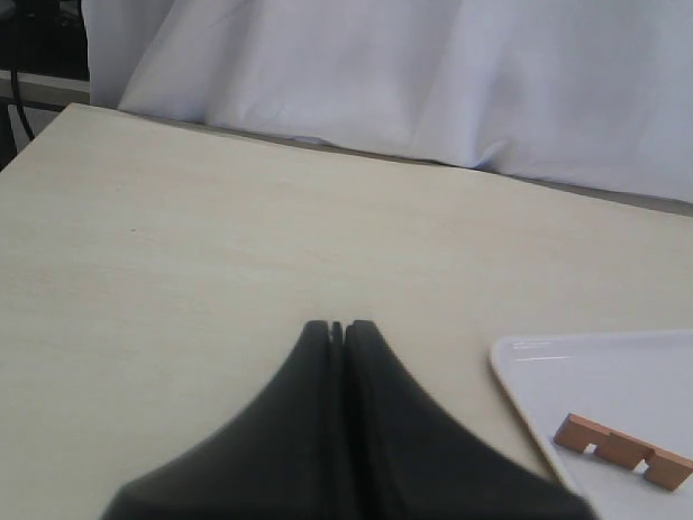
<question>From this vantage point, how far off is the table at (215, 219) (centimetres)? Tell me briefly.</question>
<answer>Close to 50.0 centimeters.</answer>
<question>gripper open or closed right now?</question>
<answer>closed, or very nearly</answer>
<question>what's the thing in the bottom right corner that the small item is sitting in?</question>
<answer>a white tray</answer>
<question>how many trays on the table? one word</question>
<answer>One</answer>
